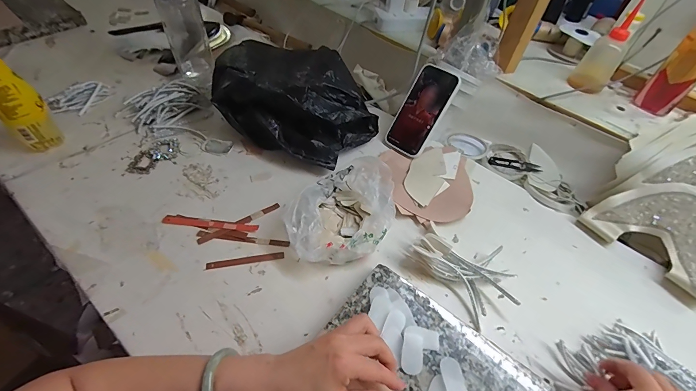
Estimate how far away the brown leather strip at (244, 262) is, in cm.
48.9
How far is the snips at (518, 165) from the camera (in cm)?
67.0
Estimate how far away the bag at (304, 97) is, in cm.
66.0
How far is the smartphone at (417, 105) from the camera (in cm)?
63.5
